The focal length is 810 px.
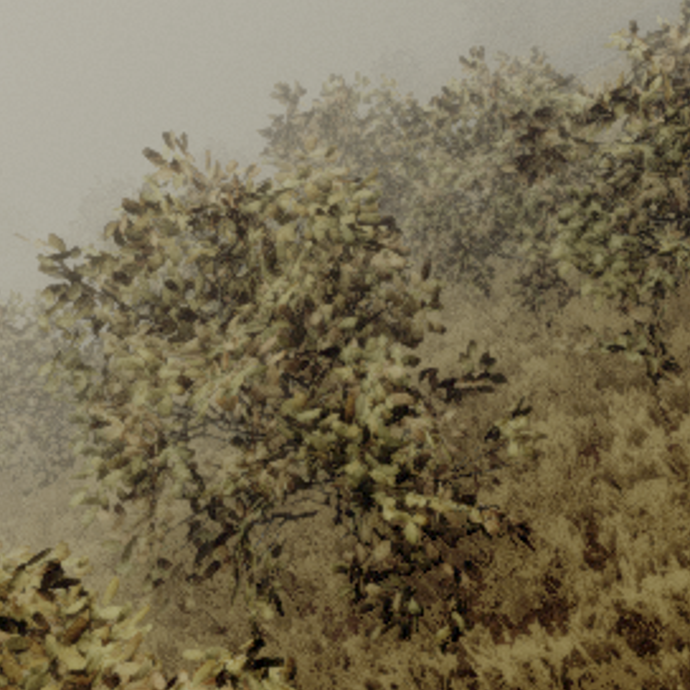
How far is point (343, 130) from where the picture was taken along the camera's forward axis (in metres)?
11.9

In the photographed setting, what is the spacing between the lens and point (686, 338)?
7.17 metres

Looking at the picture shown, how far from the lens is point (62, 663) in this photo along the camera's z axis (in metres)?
3.98

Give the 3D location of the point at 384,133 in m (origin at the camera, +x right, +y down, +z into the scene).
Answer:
(0.64, -3.36, 12.52)

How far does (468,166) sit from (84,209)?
3161 cm

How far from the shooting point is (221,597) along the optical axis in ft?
23.4

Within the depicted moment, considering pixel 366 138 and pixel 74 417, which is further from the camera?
pixel 366 138

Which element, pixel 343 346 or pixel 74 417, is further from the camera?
pixel 74 417

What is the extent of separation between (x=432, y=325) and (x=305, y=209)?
1.28 m

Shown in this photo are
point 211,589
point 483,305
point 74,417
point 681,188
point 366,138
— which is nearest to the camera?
point 681,188

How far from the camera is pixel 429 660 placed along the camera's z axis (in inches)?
207

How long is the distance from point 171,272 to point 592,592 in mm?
3766

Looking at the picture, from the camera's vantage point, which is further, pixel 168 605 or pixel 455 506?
pixel 168 605

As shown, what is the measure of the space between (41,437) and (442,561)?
8.29 meters

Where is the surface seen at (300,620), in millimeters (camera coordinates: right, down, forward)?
(-341, 2185, 6671)

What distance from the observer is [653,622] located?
5000mm

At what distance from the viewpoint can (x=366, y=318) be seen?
5.69 metres

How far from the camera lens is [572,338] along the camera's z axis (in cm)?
787

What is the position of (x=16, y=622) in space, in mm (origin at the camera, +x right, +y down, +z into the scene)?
(-1411, 1184, 3632)

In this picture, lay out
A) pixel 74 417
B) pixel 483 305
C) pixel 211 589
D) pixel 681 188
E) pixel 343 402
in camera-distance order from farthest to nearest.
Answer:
pixel 483 305
pixel 211 589
pixel 74 417
pixel 681 188
pixel 343 402
